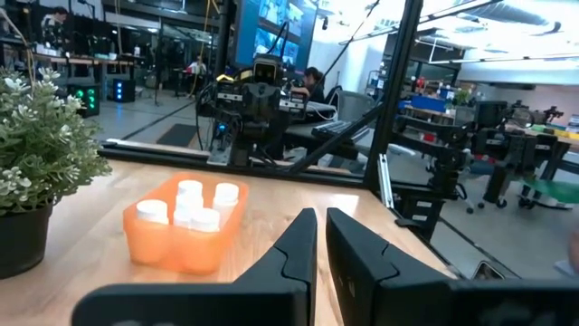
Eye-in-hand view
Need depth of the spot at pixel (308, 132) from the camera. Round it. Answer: 113cm
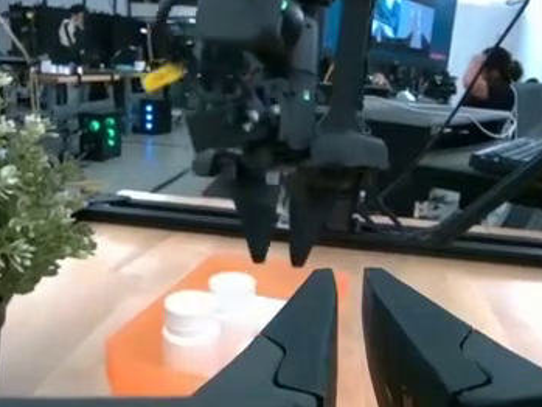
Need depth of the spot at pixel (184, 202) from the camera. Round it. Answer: 86cm
